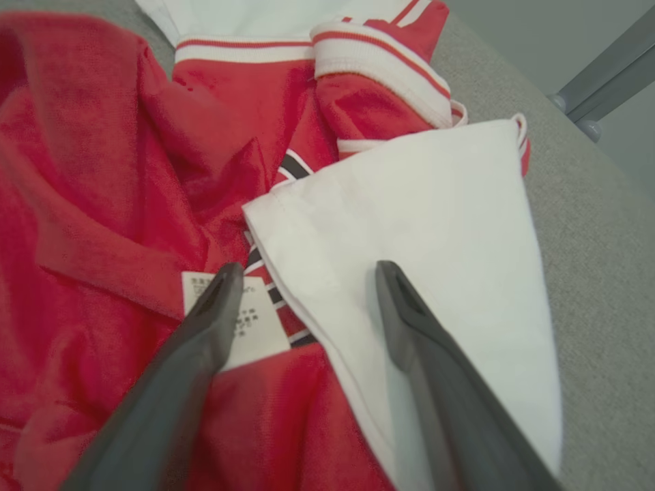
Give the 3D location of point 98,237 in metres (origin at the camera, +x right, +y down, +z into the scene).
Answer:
(-0.057, -0.002, 0.078)

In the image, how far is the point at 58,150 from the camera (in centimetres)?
7.5

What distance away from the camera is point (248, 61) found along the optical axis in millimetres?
141

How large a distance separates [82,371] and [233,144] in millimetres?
83

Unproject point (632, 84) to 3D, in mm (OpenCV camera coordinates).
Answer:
(370, -196, 423)

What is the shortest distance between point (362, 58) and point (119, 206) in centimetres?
10.4

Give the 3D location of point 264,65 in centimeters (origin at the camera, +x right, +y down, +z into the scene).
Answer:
(-2.7, -7.8, 14.2)

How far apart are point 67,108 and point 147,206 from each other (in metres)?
0.03

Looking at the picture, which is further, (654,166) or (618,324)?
(654,166)

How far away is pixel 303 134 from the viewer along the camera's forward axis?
0.13 m

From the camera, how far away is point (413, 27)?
0.18m

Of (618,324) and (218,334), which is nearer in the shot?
(218,334)

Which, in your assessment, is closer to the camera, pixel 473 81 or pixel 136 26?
pixel 136 26

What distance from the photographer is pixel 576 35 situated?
0.42 m

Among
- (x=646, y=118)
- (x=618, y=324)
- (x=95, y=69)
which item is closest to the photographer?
(x=95, y=69)

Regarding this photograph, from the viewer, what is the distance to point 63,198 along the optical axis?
7.7cm

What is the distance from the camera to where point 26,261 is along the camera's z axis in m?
0.10

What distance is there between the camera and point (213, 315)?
0.265 ft

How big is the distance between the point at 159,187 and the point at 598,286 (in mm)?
206

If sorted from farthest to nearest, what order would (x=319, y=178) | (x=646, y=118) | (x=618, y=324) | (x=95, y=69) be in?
(x=646, y=118)
(x=618, y=324)
(x=319, y=178)
(x=95, y=69)

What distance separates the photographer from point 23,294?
92 mm

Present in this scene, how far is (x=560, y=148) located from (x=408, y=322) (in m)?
0.20

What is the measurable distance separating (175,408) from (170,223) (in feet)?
0.18
